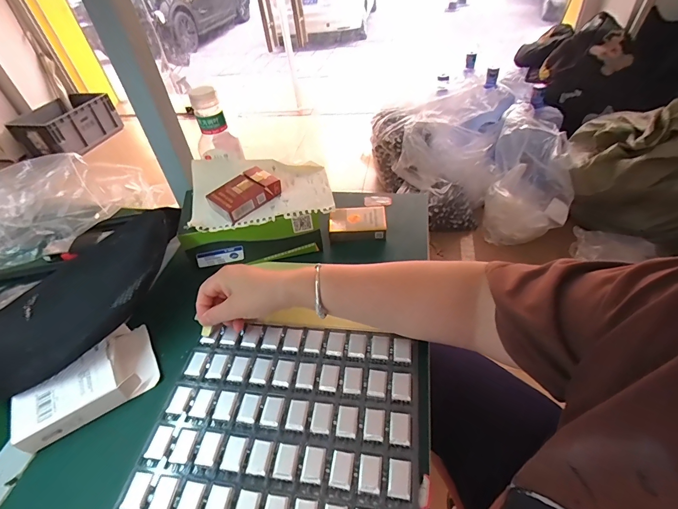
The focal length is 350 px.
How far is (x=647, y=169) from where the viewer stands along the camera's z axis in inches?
43.00

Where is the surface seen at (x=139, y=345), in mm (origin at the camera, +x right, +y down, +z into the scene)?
(-248, 113, 441)

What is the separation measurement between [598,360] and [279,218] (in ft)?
1.23

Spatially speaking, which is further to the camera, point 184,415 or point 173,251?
point 173,251

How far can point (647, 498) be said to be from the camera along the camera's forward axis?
0.21 meters

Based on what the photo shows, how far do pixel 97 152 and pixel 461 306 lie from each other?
2090mm

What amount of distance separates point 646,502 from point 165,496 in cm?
36.7

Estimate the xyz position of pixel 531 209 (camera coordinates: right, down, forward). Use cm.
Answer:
(73.9, -17.3, 135.7)

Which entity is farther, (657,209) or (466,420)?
(657,209)

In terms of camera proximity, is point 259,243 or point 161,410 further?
point 259,243

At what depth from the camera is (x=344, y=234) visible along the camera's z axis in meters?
0.54

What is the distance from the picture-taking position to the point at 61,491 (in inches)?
13.39

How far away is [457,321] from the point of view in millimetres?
368

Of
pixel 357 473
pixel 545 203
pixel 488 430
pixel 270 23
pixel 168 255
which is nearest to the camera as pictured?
pixel 357 473

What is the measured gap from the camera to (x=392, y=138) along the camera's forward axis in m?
1.58

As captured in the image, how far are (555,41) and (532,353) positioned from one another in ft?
5.78

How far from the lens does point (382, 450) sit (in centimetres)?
33.7

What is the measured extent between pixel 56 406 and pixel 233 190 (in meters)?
0.31

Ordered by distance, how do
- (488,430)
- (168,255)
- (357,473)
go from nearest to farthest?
(357,473) → (168,255) → (488,430)

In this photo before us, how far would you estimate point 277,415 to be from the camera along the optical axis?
36.6 centimetres

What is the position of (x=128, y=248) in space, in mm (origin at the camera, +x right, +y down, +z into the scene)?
(-322, -8, 542)

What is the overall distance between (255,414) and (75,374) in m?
0.20

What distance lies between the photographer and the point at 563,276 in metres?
0.29
